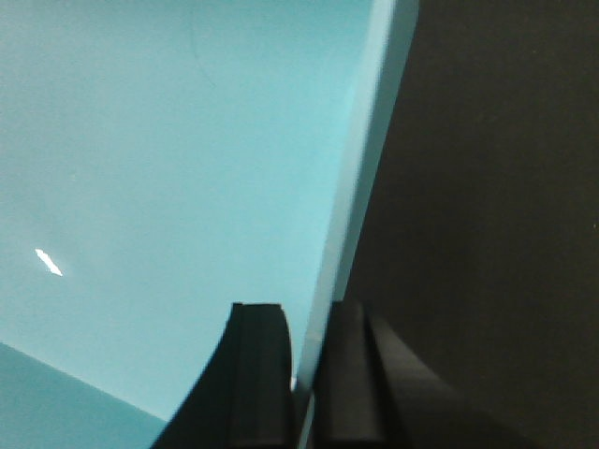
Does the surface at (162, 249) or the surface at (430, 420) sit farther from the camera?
the surface at (162, 249)
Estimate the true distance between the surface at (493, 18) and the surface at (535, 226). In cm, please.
approx. 30.5 centimeters
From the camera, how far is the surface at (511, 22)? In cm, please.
approx. 60.4 centimeters
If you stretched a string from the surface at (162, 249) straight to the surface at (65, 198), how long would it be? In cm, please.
approx. 6.0 centimeters
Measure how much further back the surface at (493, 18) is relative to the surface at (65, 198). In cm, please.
approx. 39.1 centimeters
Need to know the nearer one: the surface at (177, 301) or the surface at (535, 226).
the surface at (177, 301)
